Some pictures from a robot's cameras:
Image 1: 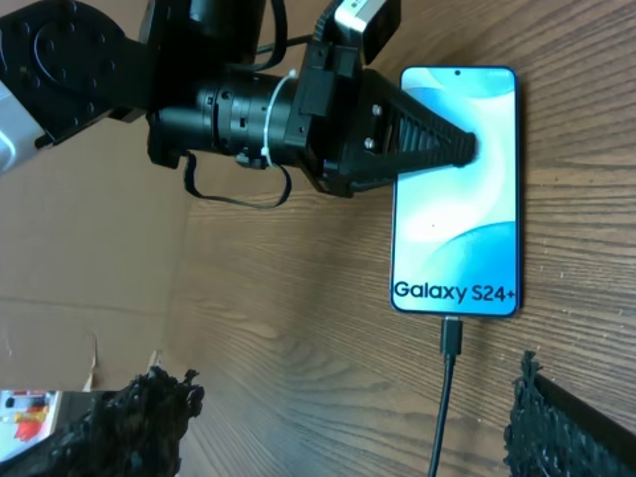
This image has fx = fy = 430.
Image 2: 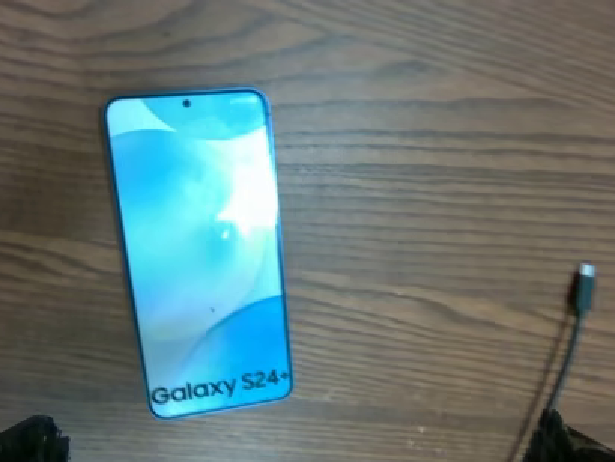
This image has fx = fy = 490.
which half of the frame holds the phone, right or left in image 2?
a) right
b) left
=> b)
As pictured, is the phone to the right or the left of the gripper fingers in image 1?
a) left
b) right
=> b)
